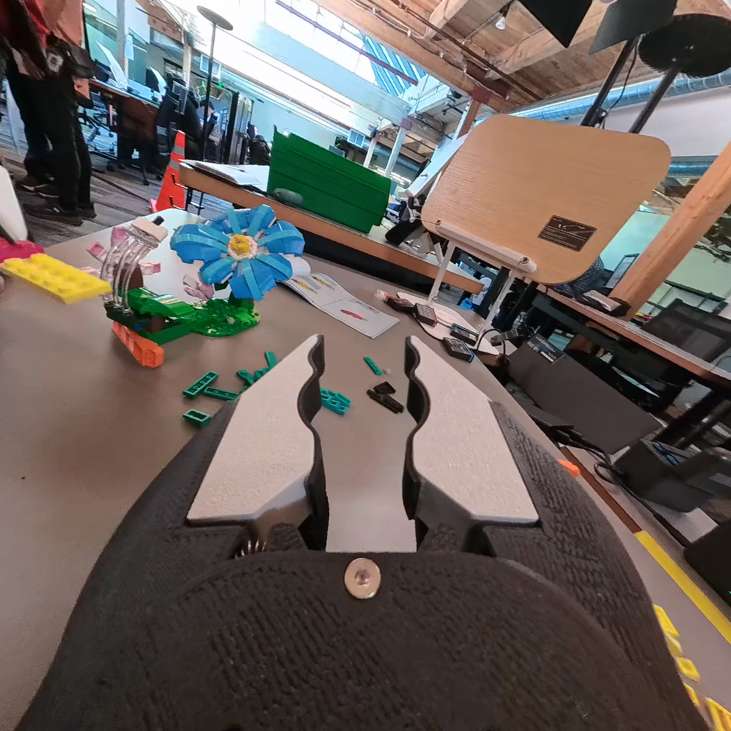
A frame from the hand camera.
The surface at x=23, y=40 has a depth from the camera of 154.9 cm.
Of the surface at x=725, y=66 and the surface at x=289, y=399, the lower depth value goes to the surface at x=289, y=399.
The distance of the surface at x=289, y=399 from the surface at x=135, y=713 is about 6.5 cm.
